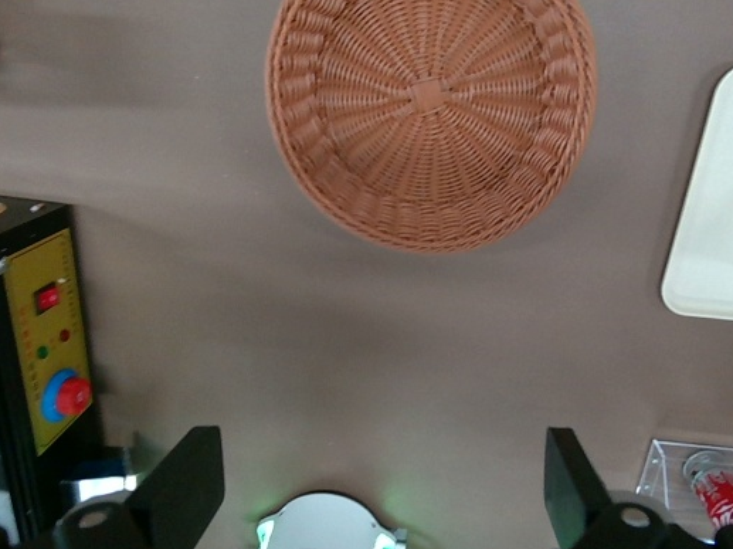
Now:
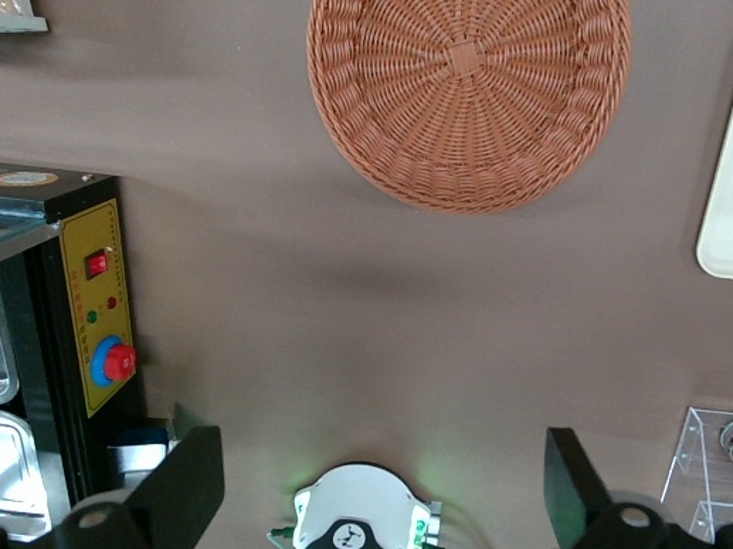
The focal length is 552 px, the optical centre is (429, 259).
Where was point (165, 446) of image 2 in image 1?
[122, 478]
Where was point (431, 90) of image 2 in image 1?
[395, 126]
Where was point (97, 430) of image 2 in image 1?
[48, 467]
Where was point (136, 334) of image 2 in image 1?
[93, 364]
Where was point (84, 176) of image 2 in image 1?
[34, 206]
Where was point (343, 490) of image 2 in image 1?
[307, 519]
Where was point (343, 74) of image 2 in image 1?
[304, 109]
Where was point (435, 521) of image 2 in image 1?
[401, 547]
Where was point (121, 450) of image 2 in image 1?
[76, 484]
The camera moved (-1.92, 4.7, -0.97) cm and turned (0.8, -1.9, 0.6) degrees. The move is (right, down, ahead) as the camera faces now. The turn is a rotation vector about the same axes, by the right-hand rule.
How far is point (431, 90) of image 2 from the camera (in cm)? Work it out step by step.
Same point in image 1: (395, 126)
Lens distortion: small
With the camera's turn undone = (395, 126) rotated by (-0.8, 1.9, -0.6) degrees = (412, 135)
Shift in y = 135 - 90 = 45 px
Pixels from centre = 135 - 259 = -124 px
Depth = (focal length * move down - pixels from centre * move ahead) / shift = (552 * 4.7 - (-124) * (-0.97)) / 45 = (2594.4 - 120.28) / 45 = 2474.12 / 45 = 55.0 cm
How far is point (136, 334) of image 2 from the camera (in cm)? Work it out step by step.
Same point in image 1: (93, 364)
Lens distortion: small
With the camera's turn undone = (93, 364) rotated by (-0.8, 1.9, -0.6) degrees = (118, 373)
Shift in y = 373 - 334 = 39 px
Pixels from centre = 373 - 259 = 114 px
Depth = (focal length * move down - pixels from centre * move ahead) / shift = (552 * 4.7 - 114 * (-0.97)) / 39 = (2594.4 - (-110.58)) / 39 = 2704.98 / 39 = 69.4 cm
